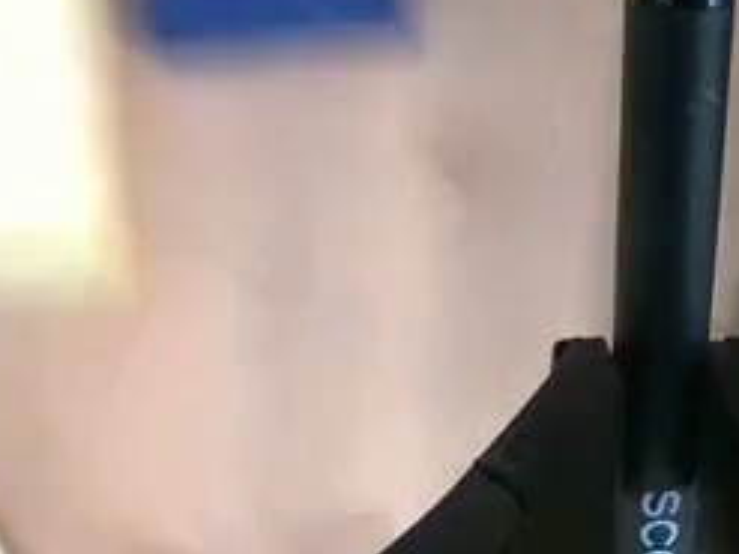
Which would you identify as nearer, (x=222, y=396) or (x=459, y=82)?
(x=459, y=82)

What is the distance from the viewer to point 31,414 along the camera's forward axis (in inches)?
8.91

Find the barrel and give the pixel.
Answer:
(656,549)

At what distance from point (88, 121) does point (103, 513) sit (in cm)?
9.2

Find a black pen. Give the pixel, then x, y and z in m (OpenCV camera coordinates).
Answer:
(674,145), at (0.028, -0.012, 0.087)

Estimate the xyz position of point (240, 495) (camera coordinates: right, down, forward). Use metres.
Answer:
(-0.028, 0.049, 0.236)

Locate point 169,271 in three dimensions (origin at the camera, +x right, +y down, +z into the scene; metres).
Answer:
(-0.039, -0.002, 0.211)

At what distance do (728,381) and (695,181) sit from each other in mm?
20

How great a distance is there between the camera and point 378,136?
0.645 feet

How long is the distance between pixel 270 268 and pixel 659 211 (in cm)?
12.9

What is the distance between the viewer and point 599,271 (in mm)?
209

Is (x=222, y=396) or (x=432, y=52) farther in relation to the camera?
(x=222, y=396)

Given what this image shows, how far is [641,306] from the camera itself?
0.306ft

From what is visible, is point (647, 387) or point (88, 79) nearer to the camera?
point (647, 387)

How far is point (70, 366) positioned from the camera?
0.221m

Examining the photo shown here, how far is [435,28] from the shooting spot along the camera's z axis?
187 mm

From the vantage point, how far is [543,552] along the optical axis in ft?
0.206

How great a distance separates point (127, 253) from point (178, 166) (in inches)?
0.85

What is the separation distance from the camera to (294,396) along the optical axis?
224mm
